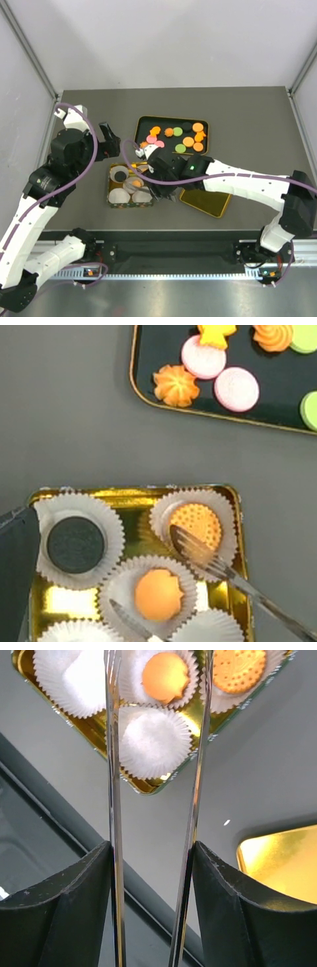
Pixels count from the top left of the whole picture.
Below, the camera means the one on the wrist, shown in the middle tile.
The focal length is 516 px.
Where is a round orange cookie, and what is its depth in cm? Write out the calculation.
Pixel: (159, 594)
Endpoints: (159, 568), (159, 621)
Size in pixels = 621 - 568 = 53 px
Actual size: about 4.1 cm
Depth = focal length * actual size / size in pixels = 516 * 4.1 / 53 = 39.9 cm
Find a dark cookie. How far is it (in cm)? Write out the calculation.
Pixel: (73, 545)
Endpoints: (53, 528), (98, 563)
Size in pixels = sqrt((98 - 53)^2 + (563 - 528)^2) = 57 px
Actual size: about 4.5 cm
Depth = focal length * actual size / size in pixels = 516 * 4.5 / 57 = 40.7 cm
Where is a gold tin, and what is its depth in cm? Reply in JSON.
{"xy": [65, 599], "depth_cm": 40.0}
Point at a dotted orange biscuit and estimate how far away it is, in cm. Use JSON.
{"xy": [199, 525], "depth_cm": 44.2}
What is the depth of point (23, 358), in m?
0.459
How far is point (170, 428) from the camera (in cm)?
48.0
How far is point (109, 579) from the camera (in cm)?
40.2
